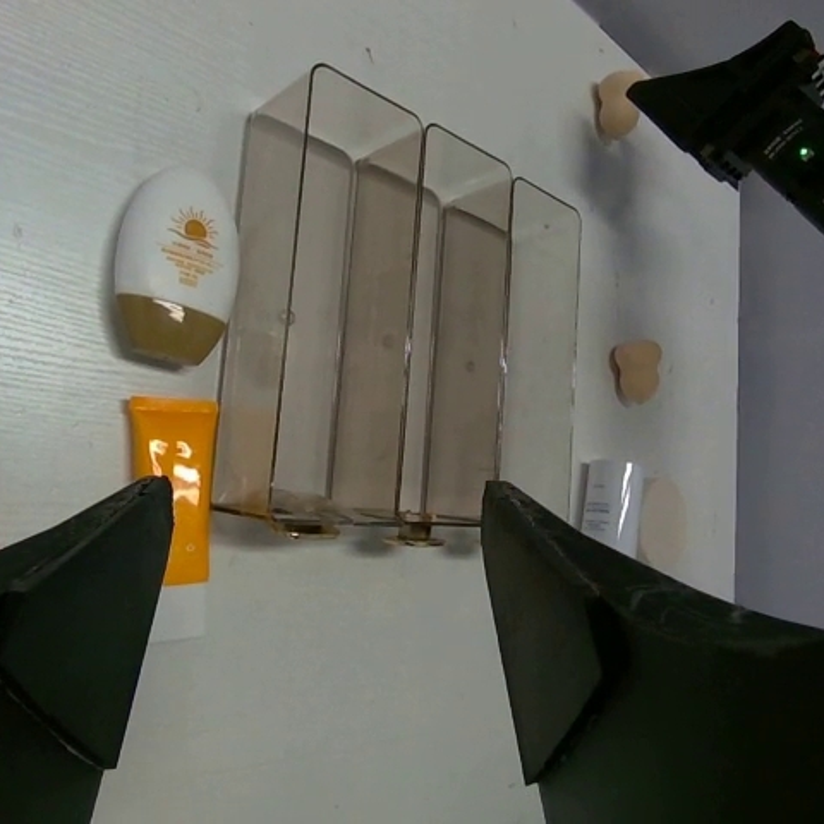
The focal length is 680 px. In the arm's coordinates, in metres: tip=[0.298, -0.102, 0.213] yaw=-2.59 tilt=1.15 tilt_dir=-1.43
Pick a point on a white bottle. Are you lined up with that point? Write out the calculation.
White bottle: pixel (179, 236)
Where the gripper would land if it went straight down: (44, 492)
Offset right in the picture ≈ 0.046 m
Offset up in the picture ≈ 0.121 m
Picture right, in the arm's axes = (cos(yaw), sin(yaw)) = (cos(-2.59), sin(-2.59)) = (-0.852, -0.524)
Picture up, in the arm's axes = (-sin(yaw), cos(yaw)) = (0.524, -0.852)
Move = offset right × picture right + offset up × picture up = 0.046 × (-0.852, -0.524) + 0.121 × (0.524, -0.852) = (0.024, -0.127) m
Target = tip + move = (0.298, -0.102) + (0.024, -0.127) = (0.322, -0.229) m
Length of the move = √(0.024² + (-0.127)²) = 0.129 m
Lined up (within 0.02 m)? 0.129 ≥ 0.02, so no
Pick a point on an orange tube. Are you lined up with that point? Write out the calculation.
Orange tube: pixel (172, 430)
Where the gripper would land if it went straight down: (44, 492)
Offset right in the picture ≈ 0.054 m
Offset up in the picture ≈ 0.030 m
Picture right, in the arm's axes = (cos(yaw), sin(yaw)) = (cos(-2.59), sin(-2.59)) = (-0.852, -0.524)
Picture up, in the arm's axes = (-sin(yaw), cos(yaw)) = (0.524, -0.852)
Move = offset right × picture right + offset up × picture up = 0.054 × (-0.852, -0.524) + 0.030 × (0.524, -0.852) = (-0.030, -0.054) m
Target = tip + move = (0.298, -0.102) + (-0.030, -0.054) = (0.268, -0.156) m
Length of the move = √((-0.030)² + (-0.054)²) = 0.062 m
Lined up (within 0.02 m)? 0.062 ≥ 0.02, so no
